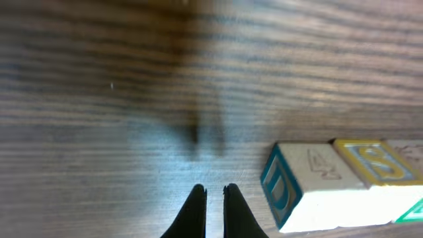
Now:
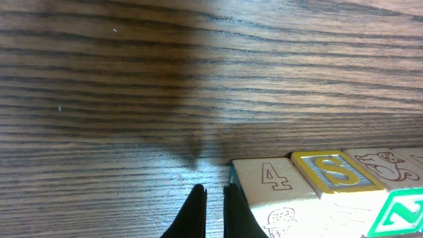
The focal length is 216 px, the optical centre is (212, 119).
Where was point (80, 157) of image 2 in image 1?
[128, 135]
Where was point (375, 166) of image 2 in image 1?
[417, 160]
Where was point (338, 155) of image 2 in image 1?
[378, 145]
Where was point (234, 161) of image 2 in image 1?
[279, 145]
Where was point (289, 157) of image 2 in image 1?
[331, 143]
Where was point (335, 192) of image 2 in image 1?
[386, 185]
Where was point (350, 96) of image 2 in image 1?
[409, 89]
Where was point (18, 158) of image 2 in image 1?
[64, 134]
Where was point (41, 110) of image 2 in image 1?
[93, 86]
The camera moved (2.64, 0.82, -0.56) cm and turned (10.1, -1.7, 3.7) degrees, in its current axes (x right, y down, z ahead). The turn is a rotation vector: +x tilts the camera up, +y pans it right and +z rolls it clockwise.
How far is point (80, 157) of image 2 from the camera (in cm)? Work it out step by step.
Same point in image 1: (128, 135)
Lens distortion: small
Corrected for the turn = (128, 135) rotated by (-10.1, 1.7, -3.7) degrees = (135, 179)
Disparity in x = 135 - 80 = 55 px
Pixels from centre = 135 - 212 = -77 px
Depth = (focal length · move right - pixels from centre · move ahead) / disparity = (216 · 2.64 - (-77) · (-0.56)) / 55 = (570.24 - 43.12) / 55 = 527.12 / 55 = 9.6 cm
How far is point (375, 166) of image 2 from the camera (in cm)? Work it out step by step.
Same point in image 1: (417, 160)
Lens distortion: small
Corrected for the turn = (417, 160) rotated by (-10.1, 1.7, -3.7) degrees = (443, 188)
Disparity in x = 443 - 375 = 68 px
Pixels from centre = 443 - 212 = 231 px
Depth = (focal length · move right - pixels from centre · move ahead) / disparity = (216 · 2.64 - 231 · (-0.56)) / 68 = (570.24 - (-129.36)) / 68 = 699.6 / 68 = 10.3 cm
